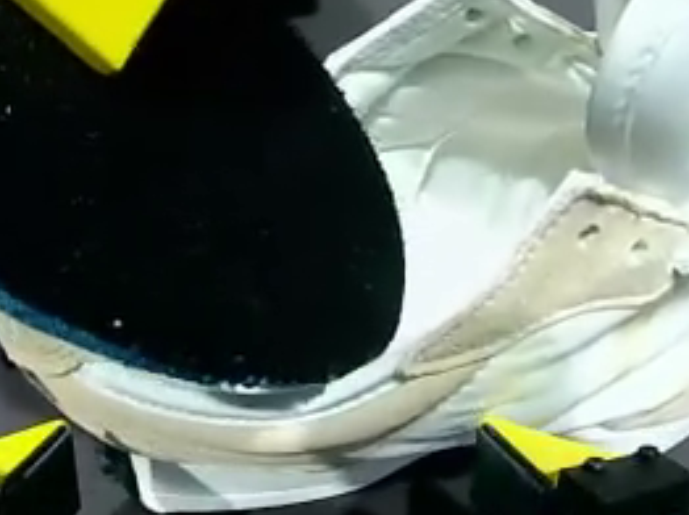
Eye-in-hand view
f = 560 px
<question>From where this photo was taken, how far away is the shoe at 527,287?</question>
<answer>approx. 3.6 in</answer>
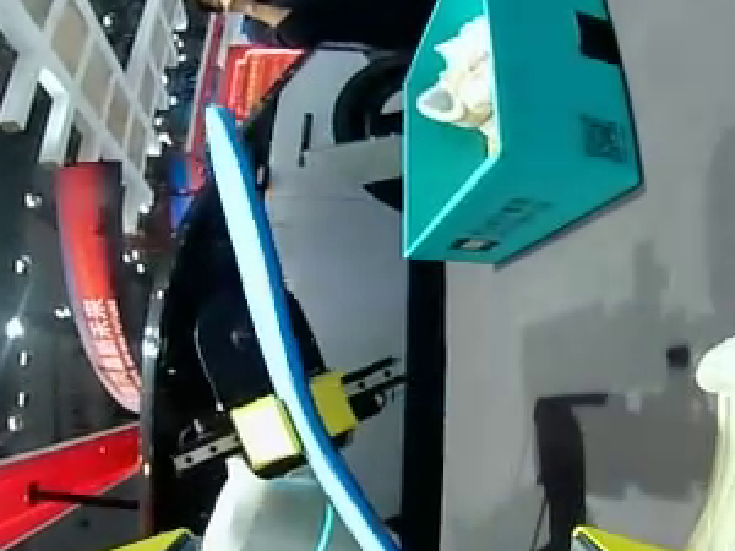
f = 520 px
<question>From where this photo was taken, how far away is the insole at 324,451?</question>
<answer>approx. 7.0 in</answer>
